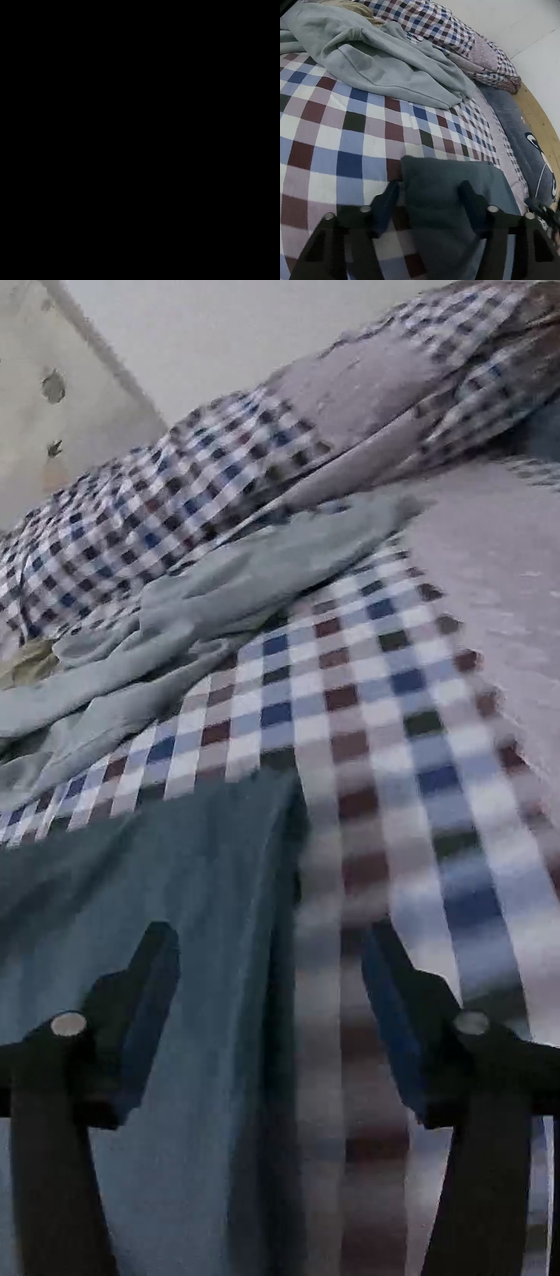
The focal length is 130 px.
The dark blue pillow @ (527,137) is more remote from the camera than the crumpled pale grey-blue garment @ (379,62) by 428 mm.
Point (524,124) appears at a camera distance of 689 mm.
The distance from the camera to point (445,68) comes out to 283 mm.
The 3D distance between point (342,181) and the dark blue pillow @ (527,137) comes to 892 mm.
